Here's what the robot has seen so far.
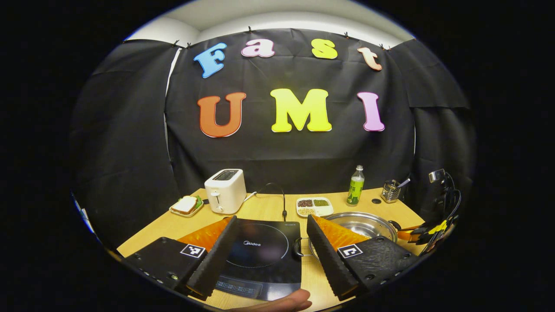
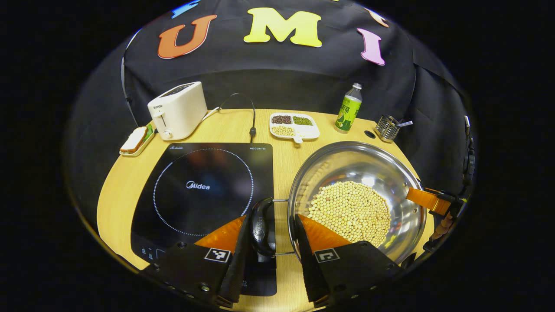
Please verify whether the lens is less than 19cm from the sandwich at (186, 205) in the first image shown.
Nope
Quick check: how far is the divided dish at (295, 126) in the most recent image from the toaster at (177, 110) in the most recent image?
33.0cm
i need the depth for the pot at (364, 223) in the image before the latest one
32.3cm
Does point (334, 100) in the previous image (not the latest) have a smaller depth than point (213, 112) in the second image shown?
Nope
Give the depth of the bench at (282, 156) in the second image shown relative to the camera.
31.0cm
